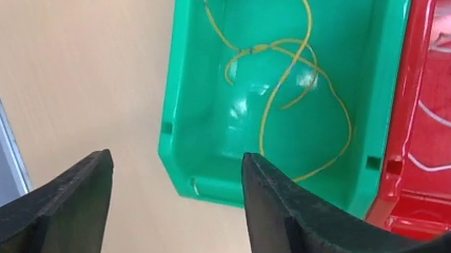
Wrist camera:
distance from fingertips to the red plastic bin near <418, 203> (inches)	7.5
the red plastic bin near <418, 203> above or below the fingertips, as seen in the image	below
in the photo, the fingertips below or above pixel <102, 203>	above
